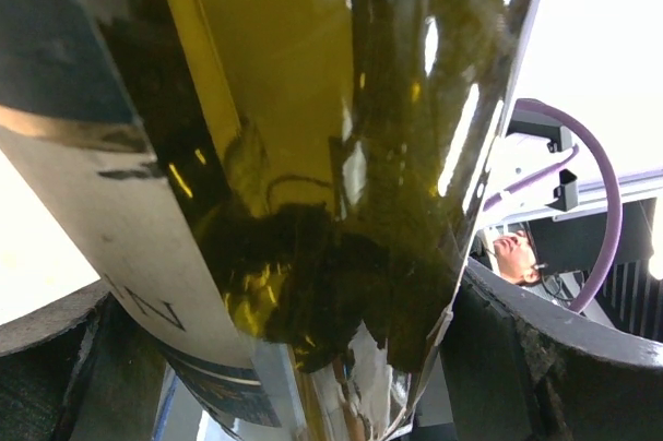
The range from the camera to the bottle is 0.05m.
